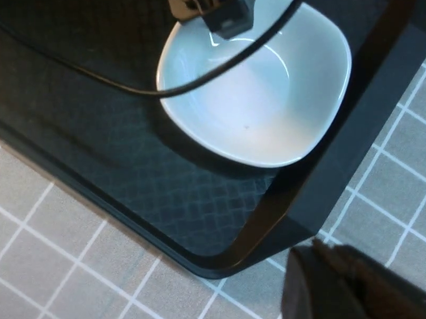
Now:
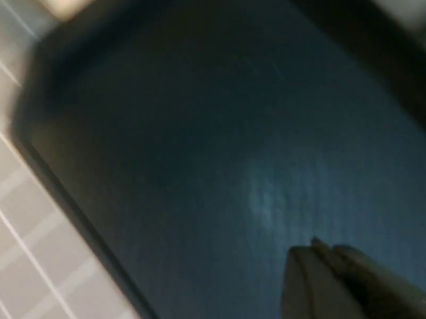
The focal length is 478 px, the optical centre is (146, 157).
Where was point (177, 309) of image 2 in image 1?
[31, 118]
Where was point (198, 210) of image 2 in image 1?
[24, 18]
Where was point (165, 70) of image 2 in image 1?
out of view
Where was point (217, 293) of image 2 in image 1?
[66, 91]
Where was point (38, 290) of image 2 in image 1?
out of view
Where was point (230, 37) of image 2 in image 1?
out of view
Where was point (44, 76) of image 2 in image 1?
out of view
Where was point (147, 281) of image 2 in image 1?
out of view
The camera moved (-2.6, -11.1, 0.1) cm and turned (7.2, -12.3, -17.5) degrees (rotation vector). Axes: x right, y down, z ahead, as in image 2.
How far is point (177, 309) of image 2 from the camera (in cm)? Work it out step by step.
Match in image 1: (31, 118)
Lens distortion: small
Without the rotation = (31, 118) rotated by (-7.2, 12.3, 17.5) degrees = (142, 161)
Shift in y = 161 − 309 = -148 px
Pixels from centre = 161 − 157 = 4 px
Depth = (focal length × move down − pixels from centre × move ahead) ÷ shift = (478 × (-11.1) − 4 × 0.1) ÷ (-148) = (-5305.8 − 0.4) ÷ (-148) = -5306.2 ÷ (-148) = 35.9 cm
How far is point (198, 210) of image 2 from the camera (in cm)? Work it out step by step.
Match in image 1: (24, 18)
Lens distortion: small
Without the rotation = (24, 18) rotated by (-7.2, 12.3, 17.5) degrees = (165, 70)
Shift in y = 70 − 210 = -140 px
Pixels from centre = 70 − 157 = -87 px
Depth = (focal length × move down − pixels from centre × move ahead) ÷ shift = (478 × (-11.1) − (-87) × 0.1) ÷ (-140) = (-5305.8 − (-8.7)) ÷ (-140) = -5297.1 ÷ (-140) = 37.8 cm
